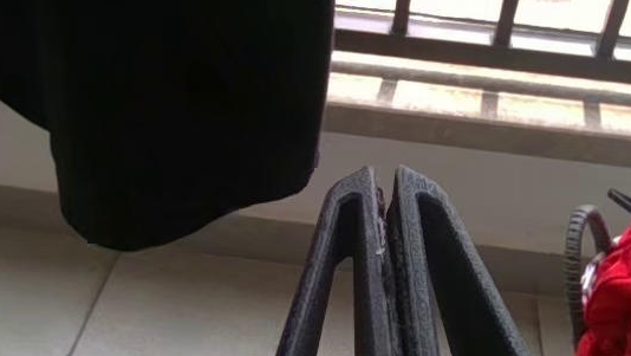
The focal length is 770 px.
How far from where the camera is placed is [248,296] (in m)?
1.065

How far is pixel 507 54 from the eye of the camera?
972mm

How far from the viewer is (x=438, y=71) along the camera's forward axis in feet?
3.246

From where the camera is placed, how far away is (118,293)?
3.473ft

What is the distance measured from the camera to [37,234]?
113.1 cm

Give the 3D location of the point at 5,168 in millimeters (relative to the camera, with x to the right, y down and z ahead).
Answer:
(-443, -13, 1092)

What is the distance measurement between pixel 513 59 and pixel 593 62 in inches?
3.87

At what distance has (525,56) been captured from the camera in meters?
0.972

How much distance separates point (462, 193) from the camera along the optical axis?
101.0cm

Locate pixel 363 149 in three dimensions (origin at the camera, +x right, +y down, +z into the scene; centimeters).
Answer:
(6.0, -3.6, 98.2)

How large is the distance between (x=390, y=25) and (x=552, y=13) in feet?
0.685

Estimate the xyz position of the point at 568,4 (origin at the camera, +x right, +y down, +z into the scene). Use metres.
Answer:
(0.321, -0.220, 0.984)

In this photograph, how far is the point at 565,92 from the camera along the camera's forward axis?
97.8cm

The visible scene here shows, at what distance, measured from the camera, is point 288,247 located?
1104mm
